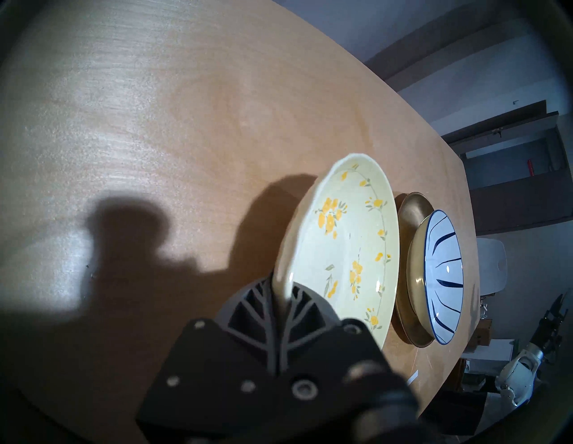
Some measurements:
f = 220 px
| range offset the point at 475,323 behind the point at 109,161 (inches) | 19.6 |
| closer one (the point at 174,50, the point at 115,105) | point at 115,105 |
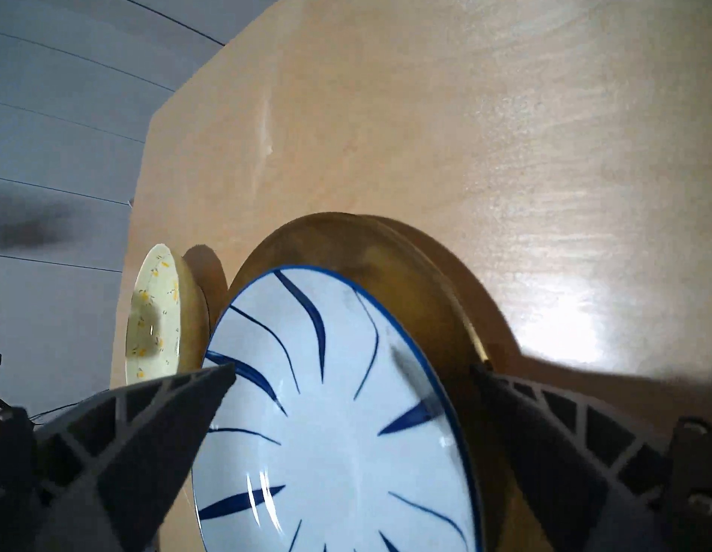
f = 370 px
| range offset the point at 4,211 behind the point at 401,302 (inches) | 56.9 |
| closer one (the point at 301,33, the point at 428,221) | point at 428,221 |
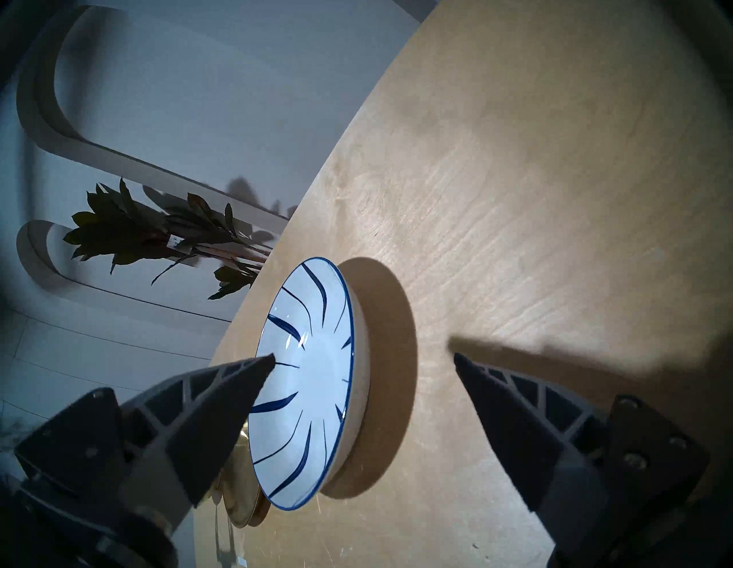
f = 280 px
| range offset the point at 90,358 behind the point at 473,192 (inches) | 69.3 |
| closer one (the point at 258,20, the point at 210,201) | point at 258,20 |
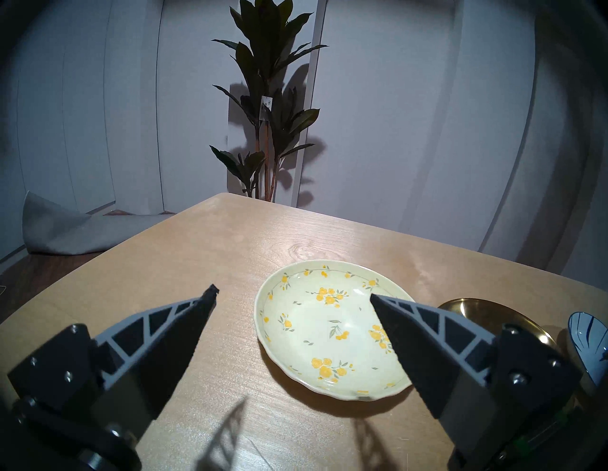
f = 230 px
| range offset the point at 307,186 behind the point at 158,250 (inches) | 54.4 |
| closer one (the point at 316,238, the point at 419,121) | point at 316,238 |
